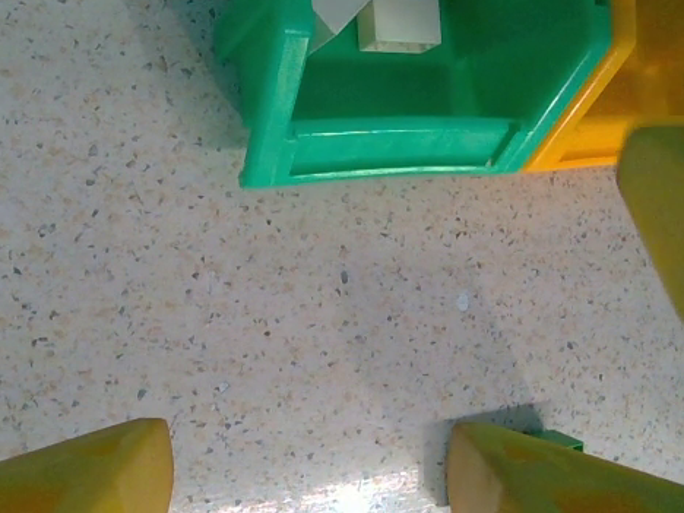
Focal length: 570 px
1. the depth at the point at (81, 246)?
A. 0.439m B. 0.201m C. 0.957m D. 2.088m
B
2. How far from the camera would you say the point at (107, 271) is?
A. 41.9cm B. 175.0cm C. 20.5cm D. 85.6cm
C
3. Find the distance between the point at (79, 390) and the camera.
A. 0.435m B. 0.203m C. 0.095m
B
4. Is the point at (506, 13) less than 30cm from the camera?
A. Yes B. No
A
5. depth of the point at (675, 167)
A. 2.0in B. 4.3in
B
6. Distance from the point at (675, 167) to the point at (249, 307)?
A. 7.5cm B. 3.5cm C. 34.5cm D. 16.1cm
D
